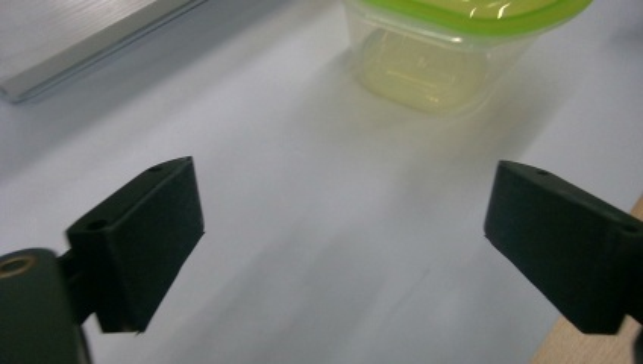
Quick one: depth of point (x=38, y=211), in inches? approximately 5.7 inches
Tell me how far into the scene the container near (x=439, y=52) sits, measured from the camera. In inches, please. approximately 7.3 inches
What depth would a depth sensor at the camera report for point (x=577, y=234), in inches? approximately 2.7 inches
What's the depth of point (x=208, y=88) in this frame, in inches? approximately 7.0 inches
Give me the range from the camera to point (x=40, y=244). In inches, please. approximately 5.4 inches
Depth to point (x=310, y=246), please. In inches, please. approximately 5.4 inches
